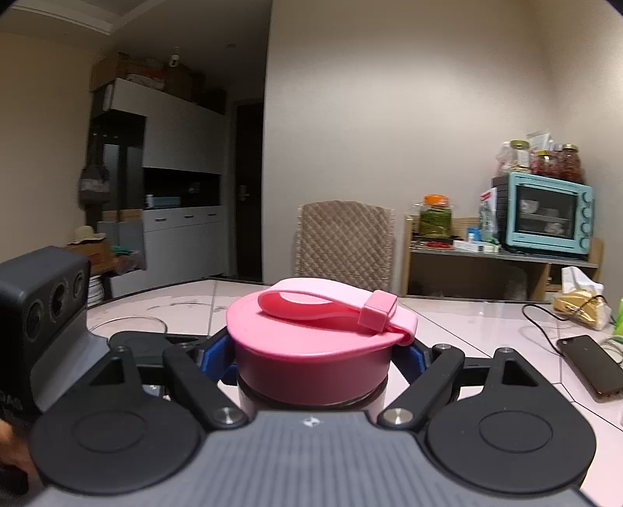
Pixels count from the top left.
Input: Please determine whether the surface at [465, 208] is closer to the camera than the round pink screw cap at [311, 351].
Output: No.
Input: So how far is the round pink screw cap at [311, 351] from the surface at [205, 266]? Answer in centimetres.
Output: 295 centimetres.
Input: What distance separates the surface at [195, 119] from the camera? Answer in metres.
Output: 2.40 metres.
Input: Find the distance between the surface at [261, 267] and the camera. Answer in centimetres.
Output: 319 centimetres.
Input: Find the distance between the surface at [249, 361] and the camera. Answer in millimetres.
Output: 112 millimetres.
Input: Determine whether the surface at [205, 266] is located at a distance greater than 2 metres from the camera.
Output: Yes.
